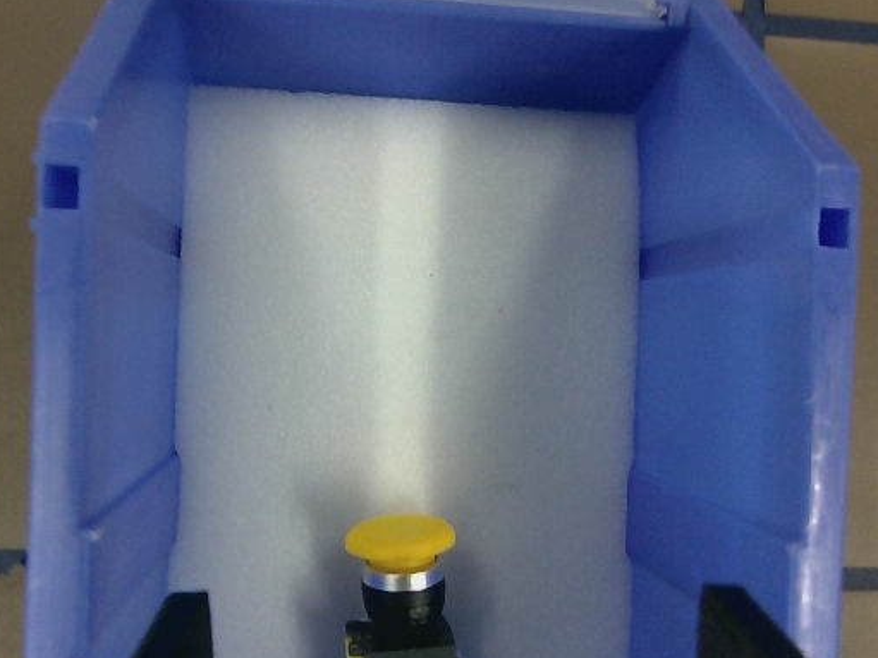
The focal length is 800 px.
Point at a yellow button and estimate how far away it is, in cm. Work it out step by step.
Position in the image: (397, 543)
Edge pixels: (346, 543), (454, 543)
Apparent span = 454 − 346 = 108 px
Physical span ≈ 3.8 cm
Distance = focal length × physical span ÷ apparent span = 800 × 3.8 ÷ 108 = 28.1 cm
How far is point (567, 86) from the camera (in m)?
0.299
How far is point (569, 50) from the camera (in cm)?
28.3
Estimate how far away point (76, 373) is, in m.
0.189
